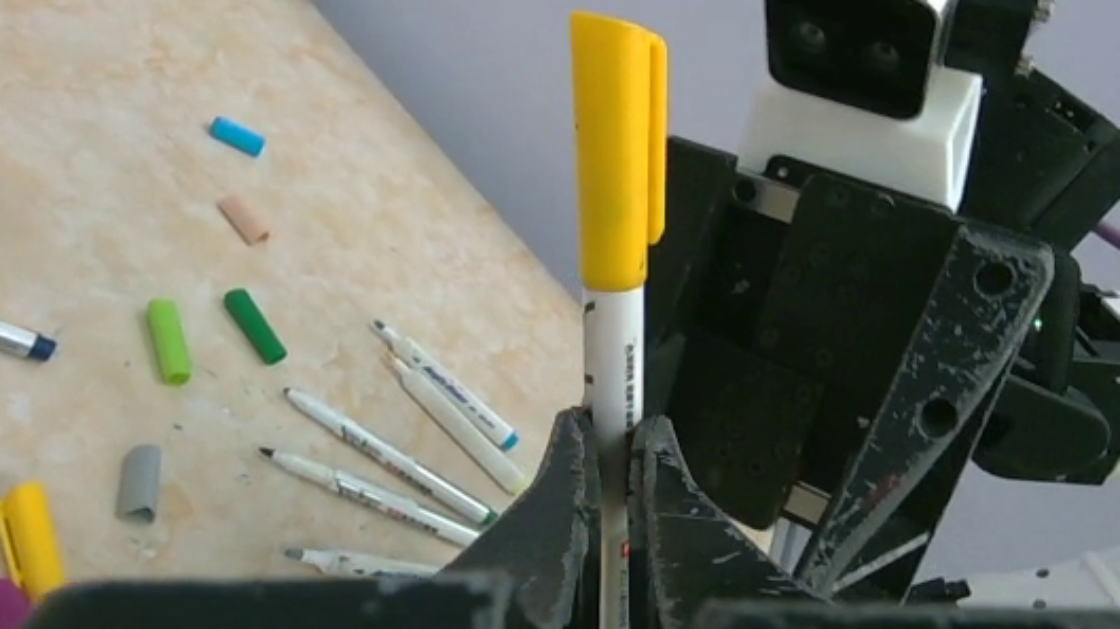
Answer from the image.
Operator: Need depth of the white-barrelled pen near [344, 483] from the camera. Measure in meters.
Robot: 0.389 m
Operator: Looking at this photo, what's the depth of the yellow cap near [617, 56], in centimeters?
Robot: 11.8 cm
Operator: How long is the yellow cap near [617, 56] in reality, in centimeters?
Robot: 4.0 cm
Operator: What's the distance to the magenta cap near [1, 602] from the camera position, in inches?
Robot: 10.0 in
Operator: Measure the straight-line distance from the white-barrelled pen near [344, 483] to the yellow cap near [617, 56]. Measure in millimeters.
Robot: 320 mm
